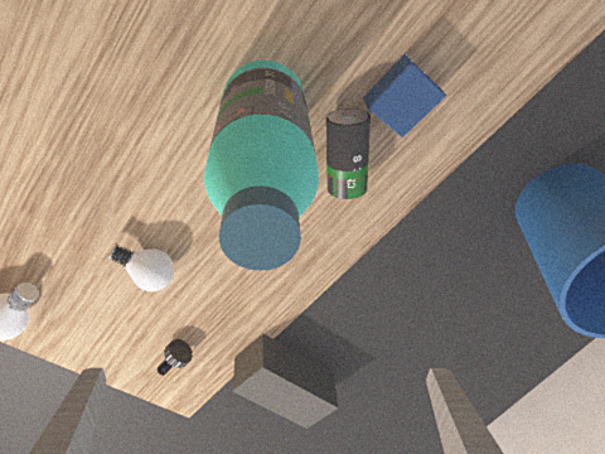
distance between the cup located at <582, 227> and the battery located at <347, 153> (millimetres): 134
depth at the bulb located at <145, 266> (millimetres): 322
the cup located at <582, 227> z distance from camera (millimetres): 271
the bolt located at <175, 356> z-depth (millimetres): 385
